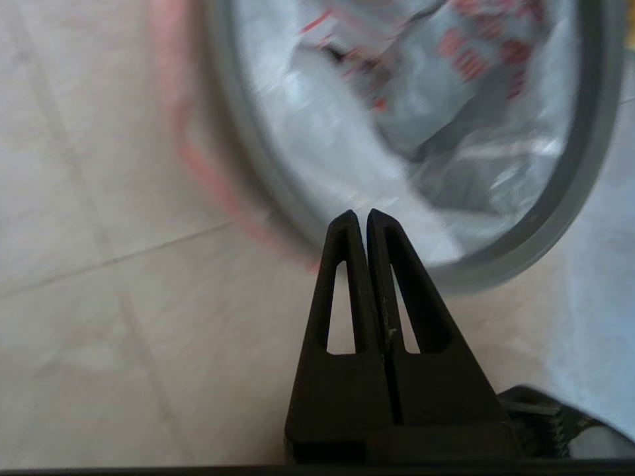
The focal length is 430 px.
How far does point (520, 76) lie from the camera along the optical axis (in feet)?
0.926

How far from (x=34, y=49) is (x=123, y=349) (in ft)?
0.967

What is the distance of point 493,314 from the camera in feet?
2.078

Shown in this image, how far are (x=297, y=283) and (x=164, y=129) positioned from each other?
22.0 cm

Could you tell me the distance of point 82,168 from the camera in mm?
414

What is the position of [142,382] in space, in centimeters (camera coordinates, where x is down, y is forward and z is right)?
(15.4, 46.0, -18.7)

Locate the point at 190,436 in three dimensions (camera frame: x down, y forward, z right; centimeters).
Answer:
(22.6, 48.7, -14.4)

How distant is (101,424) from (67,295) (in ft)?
0.474

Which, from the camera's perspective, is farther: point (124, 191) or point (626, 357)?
point (626, 357)

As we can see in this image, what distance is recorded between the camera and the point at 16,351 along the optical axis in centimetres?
41.4

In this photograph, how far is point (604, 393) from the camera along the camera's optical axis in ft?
2.488

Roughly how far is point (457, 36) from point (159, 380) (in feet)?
1.417

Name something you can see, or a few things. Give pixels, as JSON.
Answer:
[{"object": "hoop", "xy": [570, 198]}]

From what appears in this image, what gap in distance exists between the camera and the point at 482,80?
0.983ft

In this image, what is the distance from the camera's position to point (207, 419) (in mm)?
491

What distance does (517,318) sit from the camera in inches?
25.73

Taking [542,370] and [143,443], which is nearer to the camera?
[143,443]

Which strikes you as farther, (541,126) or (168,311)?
(168,311)
